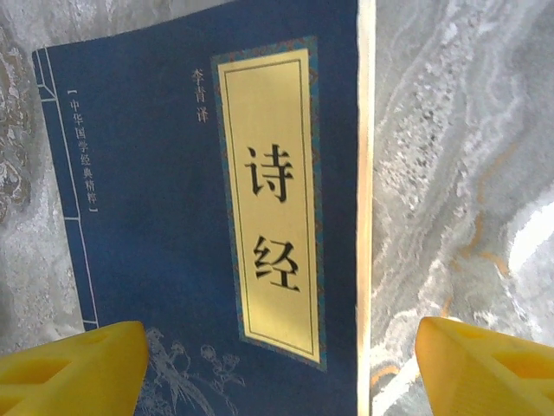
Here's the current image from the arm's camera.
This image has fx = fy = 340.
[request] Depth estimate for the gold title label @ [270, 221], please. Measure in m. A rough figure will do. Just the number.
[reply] 0.10
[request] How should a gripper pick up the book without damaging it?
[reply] Grip it gently but firmly with the covers held closed, so the pages don't bend or flop open.
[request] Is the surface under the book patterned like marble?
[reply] Yes, the surface has a swirling, marble-like pattern.
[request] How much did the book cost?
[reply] Can't tell from the photo.
